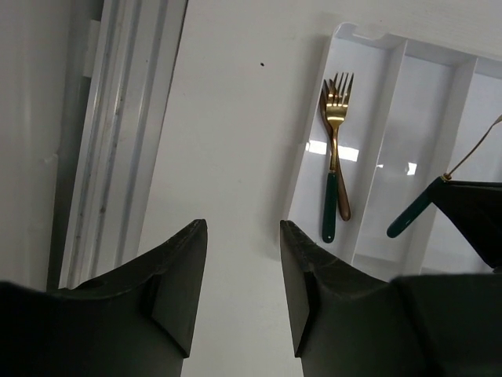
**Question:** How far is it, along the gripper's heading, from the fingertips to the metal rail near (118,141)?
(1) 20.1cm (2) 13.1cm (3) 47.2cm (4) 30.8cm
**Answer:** (1) 20.1cm

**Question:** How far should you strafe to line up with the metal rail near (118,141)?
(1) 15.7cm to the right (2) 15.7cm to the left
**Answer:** (2) 15.7cm to the left

